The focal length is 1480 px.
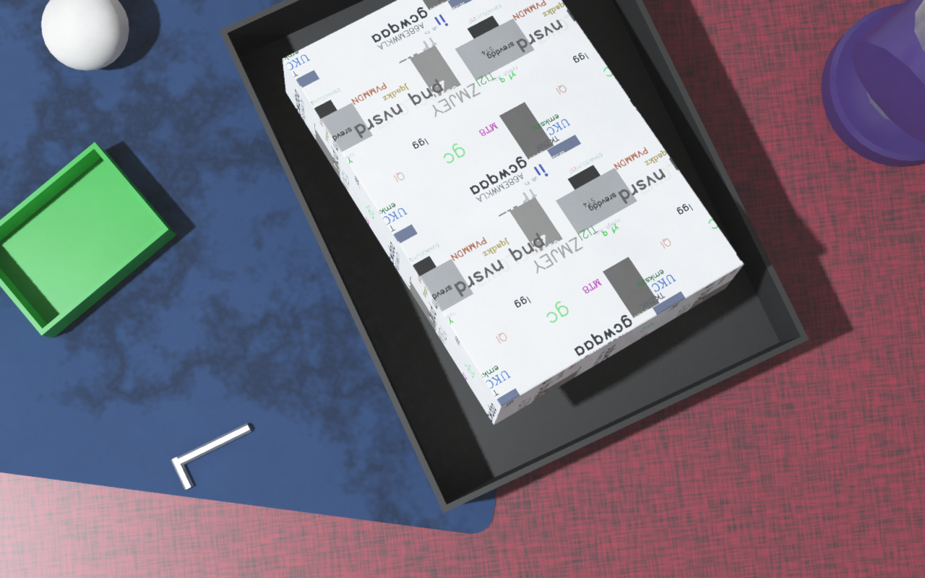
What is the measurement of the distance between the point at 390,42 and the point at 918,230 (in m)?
0.450

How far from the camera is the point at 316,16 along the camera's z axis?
1.183 metres

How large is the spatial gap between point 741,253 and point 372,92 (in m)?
0.321

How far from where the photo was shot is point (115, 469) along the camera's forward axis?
1167mm

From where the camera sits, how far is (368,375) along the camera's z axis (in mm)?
1175

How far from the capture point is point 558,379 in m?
1.045

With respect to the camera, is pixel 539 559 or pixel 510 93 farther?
pixel 539 559

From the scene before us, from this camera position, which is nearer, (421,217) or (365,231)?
(421,217)

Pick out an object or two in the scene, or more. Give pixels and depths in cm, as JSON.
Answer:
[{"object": "hex key", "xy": [204, 450], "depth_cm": 116.2}, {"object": "box", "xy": [509, 186], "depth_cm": 105.7}]

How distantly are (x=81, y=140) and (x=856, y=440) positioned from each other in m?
0.662

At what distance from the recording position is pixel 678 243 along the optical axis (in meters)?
1.053

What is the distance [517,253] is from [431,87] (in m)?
0.141

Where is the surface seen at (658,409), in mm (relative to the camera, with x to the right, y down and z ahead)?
(145, 89, 1098)

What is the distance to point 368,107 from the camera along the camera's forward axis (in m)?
1.069

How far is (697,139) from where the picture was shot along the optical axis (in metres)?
1.136

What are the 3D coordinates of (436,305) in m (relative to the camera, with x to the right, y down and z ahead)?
(-0.018, 0.011, 1.031)

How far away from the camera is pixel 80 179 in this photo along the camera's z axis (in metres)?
1.185
